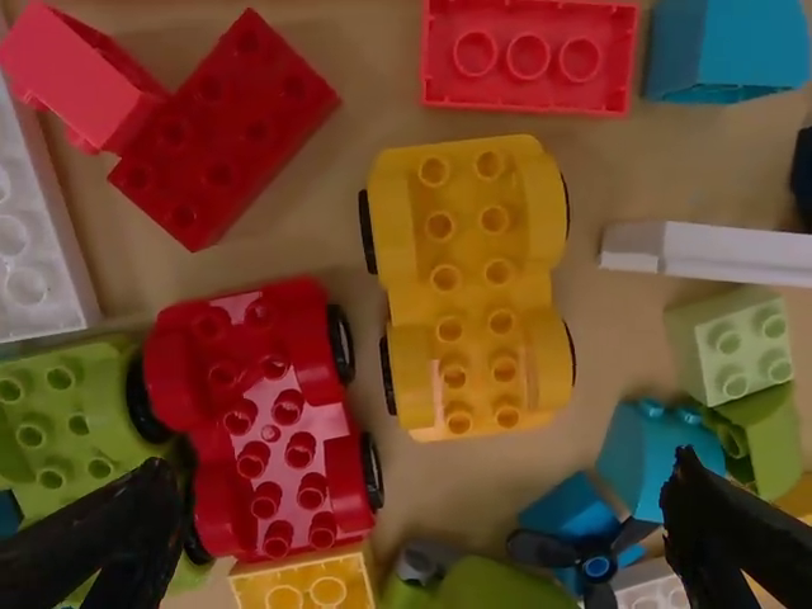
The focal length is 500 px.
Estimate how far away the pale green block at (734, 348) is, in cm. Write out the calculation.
Physical size ≈ 3.5 cm
Endpoints: (719, 297), (748, 395)
Size in the image = √((748 − 719)² + (395 − 297)²) = 102 px
Depth = focal length × physical size ÷ size in the image = 500 × 3.5 ÷ 102 = 17.2 cm
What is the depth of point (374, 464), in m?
0.169
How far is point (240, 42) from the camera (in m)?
0.138
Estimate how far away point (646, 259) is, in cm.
14.9
